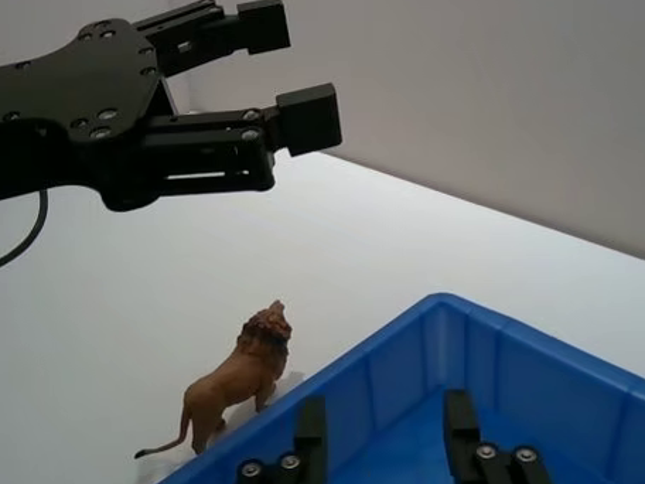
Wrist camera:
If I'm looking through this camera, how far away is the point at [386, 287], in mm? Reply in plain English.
The z-distance from the camera to the point at [386, 287] is 478 mm.

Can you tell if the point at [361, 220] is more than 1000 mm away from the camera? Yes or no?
No

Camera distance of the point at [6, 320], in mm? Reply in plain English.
The point at [6, 320] lies at roughly 519 mm from the camera.

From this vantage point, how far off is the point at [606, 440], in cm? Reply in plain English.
The camera sees the point at [606, 440] at a depth of 27.5 cm.

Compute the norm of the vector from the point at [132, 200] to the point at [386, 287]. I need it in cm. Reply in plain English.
The straight-line distance between the point at [132, 200] and the point at [386, 287] is 32.4 cm.

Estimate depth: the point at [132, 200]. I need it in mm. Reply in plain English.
The point at [132, 200] has a depth from the camera of 179 mm.

